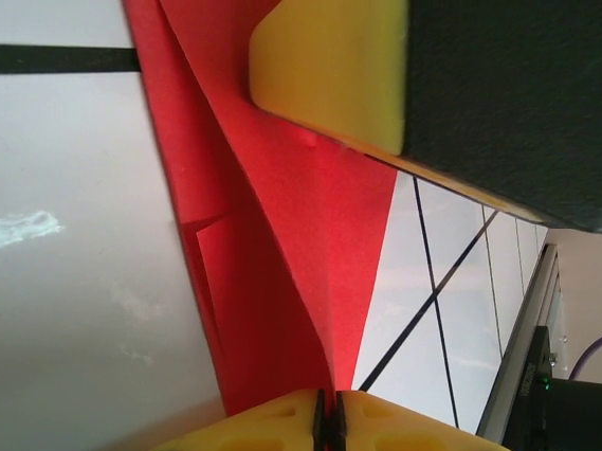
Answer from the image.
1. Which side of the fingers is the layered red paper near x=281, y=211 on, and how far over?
1.1 centimeters to the left
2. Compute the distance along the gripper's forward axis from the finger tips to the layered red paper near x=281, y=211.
2.5 centimeters
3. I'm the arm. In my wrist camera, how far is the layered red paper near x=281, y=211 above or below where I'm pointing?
3.8 centimeters up
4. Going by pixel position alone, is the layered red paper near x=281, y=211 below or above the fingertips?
above
